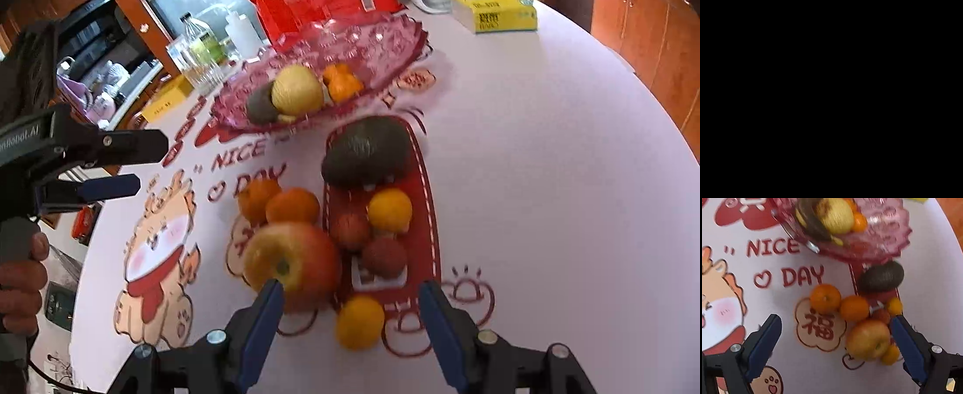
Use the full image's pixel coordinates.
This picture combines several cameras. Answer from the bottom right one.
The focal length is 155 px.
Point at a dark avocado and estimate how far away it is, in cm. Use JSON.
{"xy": [880, 277], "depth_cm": 23.7}
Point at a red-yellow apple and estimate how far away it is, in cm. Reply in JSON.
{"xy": [868, 342], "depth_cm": 18.2}
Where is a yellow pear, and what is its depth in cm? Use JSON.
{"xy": [835, 217], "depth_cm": 22.7}
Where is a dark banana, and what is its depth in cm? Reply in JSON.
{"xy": [810, 220], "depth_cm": 21.7}
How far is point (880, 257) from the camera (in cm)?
21.7
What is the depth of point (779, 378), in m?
0.181
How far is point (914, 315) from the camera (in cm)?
28.7
